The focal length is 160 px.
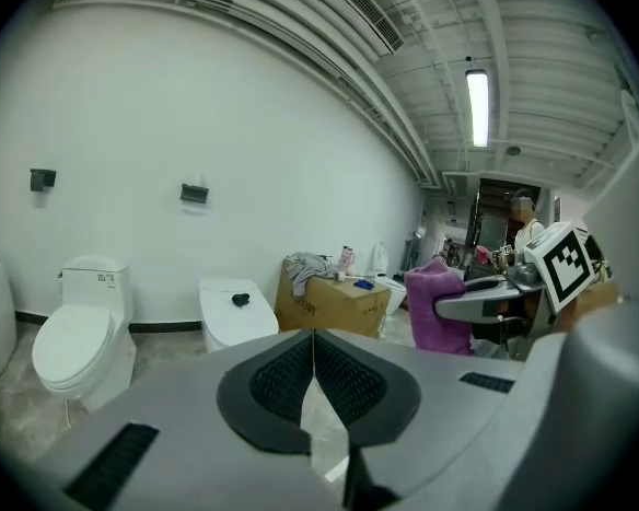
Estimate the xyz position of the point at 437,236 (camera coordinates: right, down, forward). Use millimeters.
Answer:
(3684, -564, 4558)

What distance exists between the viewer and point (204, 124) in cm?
77.0

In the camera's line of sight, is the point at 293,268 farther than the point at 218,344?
Yes

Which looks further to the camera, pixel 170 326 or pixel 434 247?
pixel 434 247

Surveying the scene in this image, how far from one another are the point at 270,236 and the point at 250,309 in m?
0.68

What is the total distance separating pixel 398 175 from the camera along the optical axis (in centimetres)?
260.4

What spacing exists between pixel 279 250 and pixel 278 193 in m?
0.49

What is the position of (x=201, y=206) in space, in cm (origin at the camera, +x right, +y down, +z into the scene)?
(-79.2, -33.1, 94.2)

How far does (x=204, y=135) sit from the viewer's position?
798 millimetres

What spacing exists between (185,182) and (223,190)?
0.27 meters

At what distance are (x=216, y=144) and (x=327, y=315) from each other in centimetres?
138.5

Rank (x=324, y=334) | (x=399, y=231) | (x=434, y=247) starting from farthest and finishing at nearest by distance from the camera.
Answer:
(x=434, y=247), (x=399, y=231), (x=324, y=334)

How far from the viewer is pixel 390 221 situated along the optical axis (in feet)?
8.94

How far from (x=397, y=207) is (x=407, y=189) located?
57.1 cm

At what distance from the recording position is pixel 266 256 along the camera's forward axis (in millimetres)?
1372

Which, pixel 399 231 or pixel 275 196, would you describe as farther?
pixel 399 231

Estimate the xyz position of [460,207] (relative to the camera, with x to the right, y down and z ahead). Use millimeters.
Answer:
(4150, -1390, 3937)

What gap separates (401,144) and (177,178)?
2919 mm

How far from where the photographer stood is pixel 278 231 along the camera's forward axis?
1384 millimetres

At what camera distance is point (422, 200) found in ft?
12.50

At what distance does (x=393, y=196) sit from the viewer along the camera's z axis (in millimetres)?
2609

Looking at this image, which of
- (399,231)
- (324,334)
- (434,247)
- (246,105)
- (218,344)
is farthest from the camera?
(434,247)

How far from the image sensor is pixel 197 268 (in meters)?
1.02
